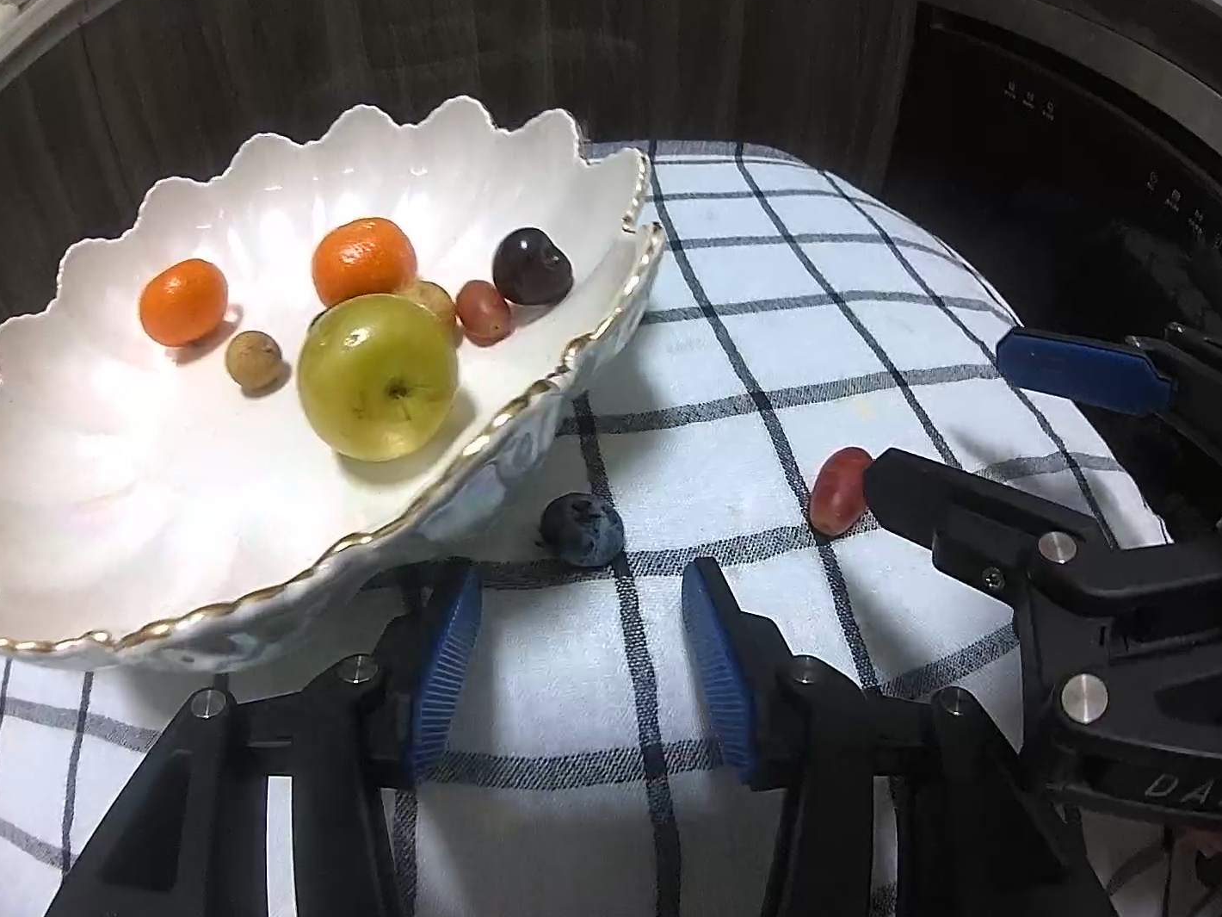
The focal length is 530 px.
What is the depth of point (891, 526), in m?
0.10
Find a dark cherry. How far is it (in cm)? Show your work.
Location: (533, 268)
Edge pixels: (503, 297), (556, 246)
Span in pixels = sqrt((556 - 503)^2 + (297 - 246)^2) = 74 px
Actual span: about 2.6 cm
Depth = focal length * actual span / span in pixels = 530 * 2.6 / 74 = 18.6 cm
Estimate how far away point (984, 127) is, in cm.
36.8
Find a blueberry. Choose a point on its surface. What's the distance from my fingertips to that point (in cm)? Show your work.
Where the fingertips would meet: pixel (580, 573), depth: about 13.1 cm
Blueberry: pixel (583, 530), depth: about 13.2 cm
Ahead = object depth - fingertip depth = 13.2 - 13.1 = 0.1 cm
Right of the fingertips: about 0.1 cm
Down from the fingertips: about -1.1 cm
Total distance = sqrt(ahead^2 + right^2 + down^2) = sqrt(0.1^2 + 0.1^2 + (-1.1)^2) = 1.1 cm
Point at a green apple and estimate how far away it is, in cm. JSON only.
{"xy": [379, 377], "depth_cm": 12.9}
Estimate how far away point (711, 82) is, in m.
0.50
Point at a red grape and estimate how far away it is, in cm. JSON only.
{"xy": [842, 492], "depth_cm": 13.5}
